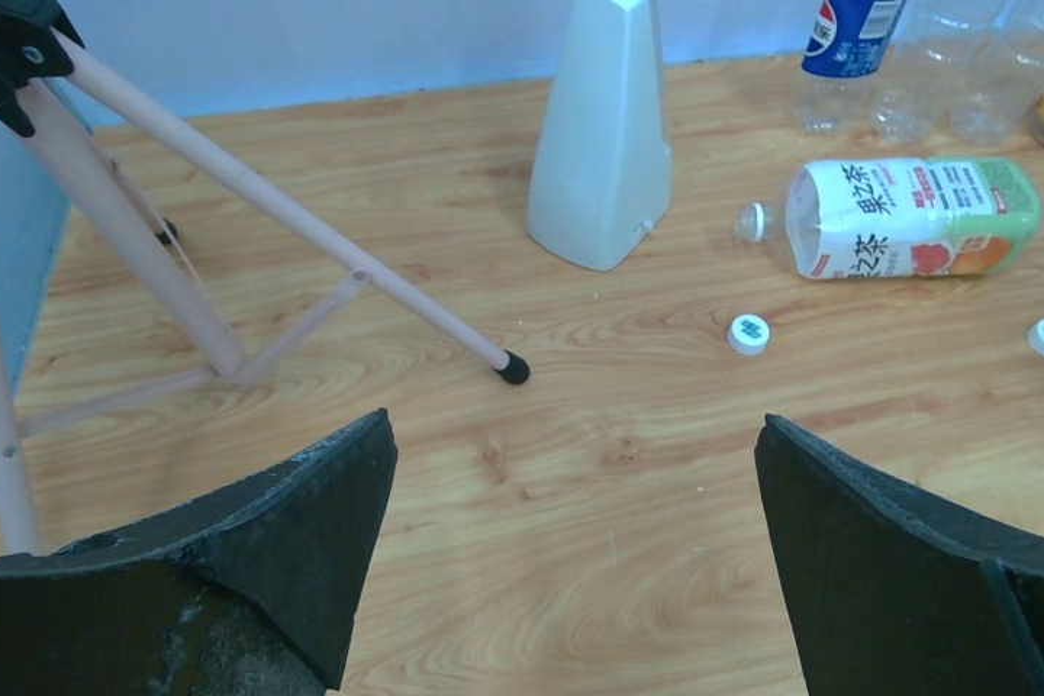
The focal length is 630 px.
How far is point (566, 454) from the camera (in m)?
0.426
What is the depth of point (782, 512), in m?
0.130
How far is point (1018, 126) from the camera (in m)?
0.637
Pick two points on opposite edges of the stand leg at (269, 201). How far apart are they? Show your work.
Physical span ≈ 29.0 cm
Opposite edges: (73, 62), (523, 381)
Span in the image = √((523 − 73)² + (381 − 62)²) = 552 px
